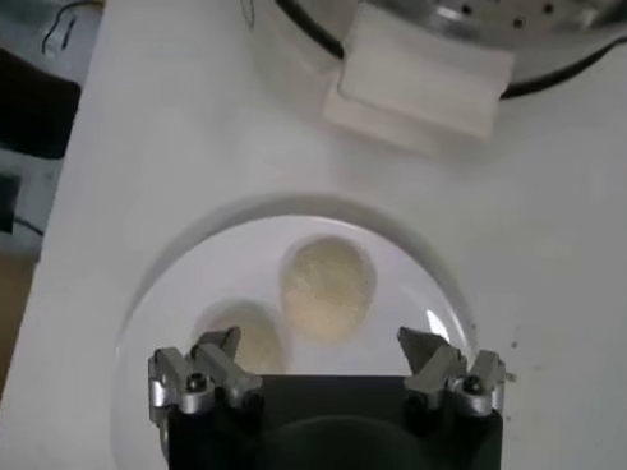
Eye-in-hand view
* **distance from camera to point 494,244 (centimeters):** 40.0
* **distance from camera to point 625,116 (centimeters):** 42.5
* **distance from camera to point 372,245 (centimeters):** 37.3
* **distance from camera to point 138,204 (centimeters):** 36.4
* **distance from camera to point 196,296 (centimeters):** 35.4
